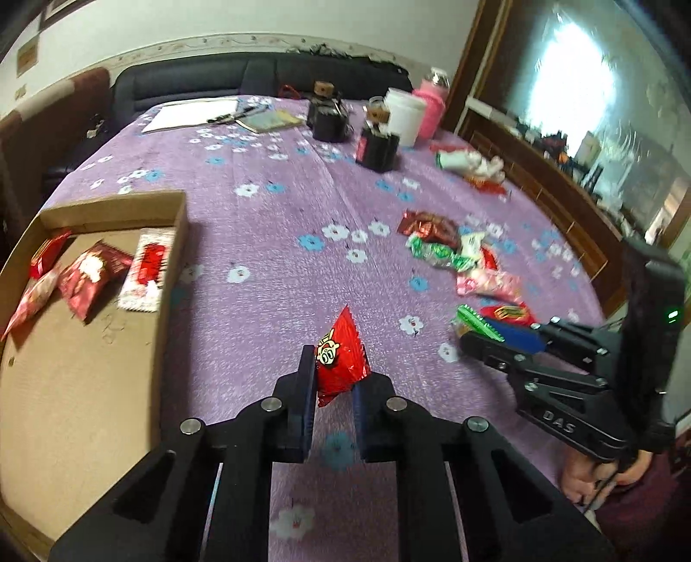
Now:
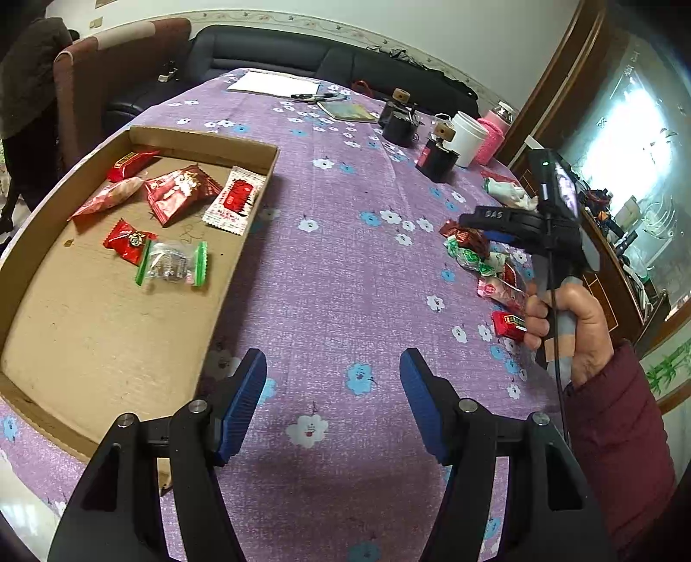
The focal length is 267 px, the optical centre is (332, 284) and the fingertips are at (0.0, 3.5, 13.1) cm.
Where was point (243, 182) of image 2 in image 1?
[155, 245]
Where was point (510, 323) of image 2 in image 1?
[504, 317]
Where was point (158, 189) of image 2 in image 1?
[69, 283]
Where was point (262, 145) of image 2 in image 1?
[168, 192]
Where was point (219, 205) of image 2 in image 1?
[131, 283]
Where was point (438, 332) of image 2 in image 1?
[422, 360]
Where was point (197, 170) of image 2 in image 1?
[101, 246]
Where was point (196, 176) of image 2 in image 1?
[101, 254]
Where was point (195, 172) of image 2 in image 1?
[99, 250]
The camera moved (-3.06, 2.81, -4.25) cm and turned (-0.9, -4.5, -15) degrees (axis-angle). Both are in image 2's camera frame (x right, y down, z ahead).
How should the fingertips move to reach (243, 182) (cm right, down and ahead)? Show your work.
In image 1: (155, 245)
Lens distortion: too large to triangulate
Depth ≈ 23.2 cm
Right of the camera ≈ -8.5 cm
Down from the camera ≈ -9.7 cm
Offset = (right, down, depth) - fingertips = (-8.5, -9.7, 23.2) - (0.0, 3.5, 13.1) = (-8.5, -13.2, 10.1) cm
Between the fingers? no
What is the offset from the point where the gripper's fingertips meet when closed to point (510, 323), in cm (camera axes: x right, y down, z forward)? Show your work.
In image 1: (504, 317)
Lens distortion: too large to triangulate
Depth ≈ 24.1 cm
Right of the camera ≈ 19.4 cm
Down from the camera ≈ 4.3 cm
Offset = (right, down, depth) - fingertips = (19.4, 4.3, 24.1) - (0.0, 3.5, 13.1) = (19.4, 0.8, 11.0) cm
Between the fingers? no
